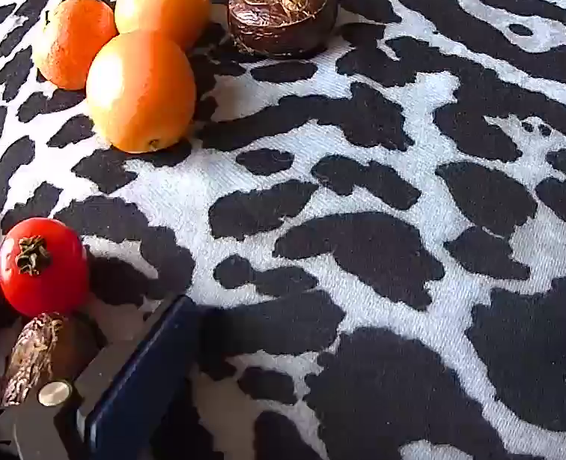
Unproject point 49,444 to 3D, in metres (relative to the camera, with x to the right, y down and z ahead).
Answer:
(-0.041, 0.036, 0.064)

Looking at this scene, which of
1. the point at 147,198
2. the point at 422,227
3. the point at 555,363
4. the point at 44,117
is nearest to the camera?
the point at 555,363

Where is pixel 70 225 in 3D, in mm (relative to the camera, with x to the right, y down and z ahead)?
(-72, 1, 145)

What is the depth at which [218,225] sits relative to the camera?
13.3 centimetres

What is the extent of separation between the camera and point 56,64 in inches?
6.30

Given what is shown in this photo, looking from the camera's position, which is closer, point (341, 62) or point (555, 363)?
point (555, 363)

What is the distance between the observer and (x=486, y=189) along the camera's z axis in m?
0.12

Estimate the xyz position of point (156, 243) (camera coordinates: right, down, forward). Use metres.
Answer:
(-0.038, 0.005, 0.135)

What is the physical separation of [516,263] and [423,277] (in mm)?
25

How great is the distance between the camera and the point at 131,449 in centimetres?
7.9

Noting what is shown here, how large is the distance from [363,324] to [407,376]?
1.7cm

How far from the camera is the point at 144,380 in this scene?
8.8cm

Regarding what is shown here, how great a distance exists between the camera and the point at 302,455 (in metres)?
0.10

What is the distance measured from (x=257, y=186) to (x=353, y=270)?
1.51 inches

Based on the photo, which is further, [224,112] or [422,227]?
[224,112]

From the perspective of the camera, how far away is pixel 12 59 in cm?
20.2

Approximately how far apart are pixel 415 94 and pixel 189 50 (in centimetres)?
9.1

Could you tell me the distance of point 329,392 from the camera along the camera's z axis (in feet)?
0.34

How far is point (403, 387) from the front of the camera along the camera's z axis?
0.333 feet

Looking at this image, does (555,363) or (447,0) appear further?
(447,0)

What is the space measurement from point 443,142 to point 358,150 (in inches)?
1.01

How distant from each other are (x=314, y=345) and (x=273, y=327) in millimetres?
11

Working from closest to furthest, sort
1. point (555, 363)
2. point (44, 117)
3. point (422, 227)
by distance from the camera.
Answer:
point (555, 363)
point (422, 227)
point (44, 117)
